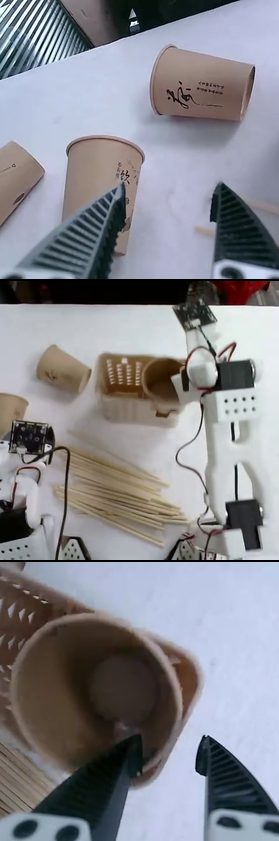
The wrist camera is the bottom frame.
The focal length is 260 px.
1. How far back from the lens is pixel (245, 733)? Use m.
Approximately 0.279 m
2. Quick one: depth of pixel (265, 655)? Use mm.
Approximately 279 mm
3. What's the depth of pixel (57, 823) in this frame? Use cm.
Approximately 7.5 cm
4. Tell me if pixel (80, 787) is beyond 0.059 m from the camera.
Yes
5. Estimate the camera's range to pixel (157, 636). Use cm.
Approximately 28.1 cm
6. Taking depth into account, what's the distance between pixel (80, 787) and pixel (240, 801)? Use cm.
Approximately 5.6 cm
